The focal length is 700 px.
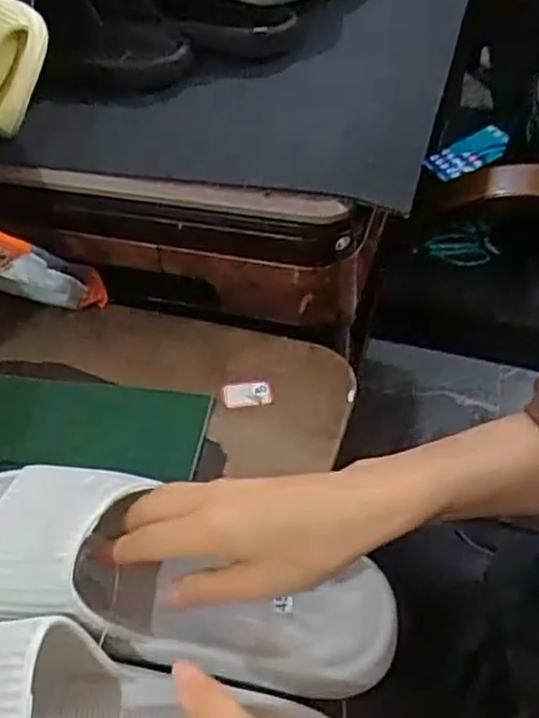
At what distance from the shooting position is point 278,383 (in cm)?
54.7

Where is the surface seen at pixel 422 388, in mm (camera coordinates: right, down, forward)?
(313, 61, 1487)

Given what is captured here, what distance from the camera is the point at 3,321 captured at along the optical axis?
0.599 m

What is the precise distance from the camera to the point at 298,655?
0.377 metres

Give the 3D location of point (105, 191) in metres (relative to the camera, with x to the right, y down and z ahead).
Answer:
(-0.136, -0.138, 0.570)

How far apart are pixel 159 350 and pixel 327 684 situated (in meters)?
0.297

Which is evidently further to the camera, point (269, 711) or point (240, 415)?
point (240, 415)

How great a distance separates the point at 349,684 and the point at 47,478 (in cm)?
20.9

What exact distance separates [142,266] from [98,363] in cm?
9.7

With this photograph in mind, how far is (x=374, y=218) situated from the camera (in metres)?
0.534

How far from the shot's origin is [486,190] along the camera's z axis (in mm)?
798

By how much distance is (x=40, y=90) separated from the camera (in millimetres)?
637

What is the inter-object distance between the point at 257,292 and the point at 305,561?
28.6cm

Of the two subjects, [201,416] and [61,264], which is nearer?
[201,416]

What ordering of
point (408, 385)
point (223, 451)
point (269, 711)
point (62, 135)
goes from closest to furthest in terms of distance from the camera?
point (269, 711)
point (223, 451)
point (62, 135)
point (408, 385)

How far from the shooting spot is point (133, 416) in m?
0.515

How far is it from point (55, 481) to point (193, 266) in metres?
0.242

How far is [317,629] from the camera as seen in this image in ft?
1.278

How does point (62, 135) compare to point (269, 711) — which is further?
point (62, 135)

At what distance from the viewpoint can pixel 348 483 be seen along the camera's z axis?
378 mm

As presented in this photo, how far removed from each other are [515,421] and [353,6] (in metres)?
0.572

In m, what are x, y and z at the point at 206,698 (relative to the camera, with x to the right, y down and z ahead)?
(-0.027, 0.145, 0.295)

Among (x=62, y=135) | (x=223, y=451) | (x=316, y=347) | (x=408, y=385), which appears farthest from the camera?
(x=408, y=385)
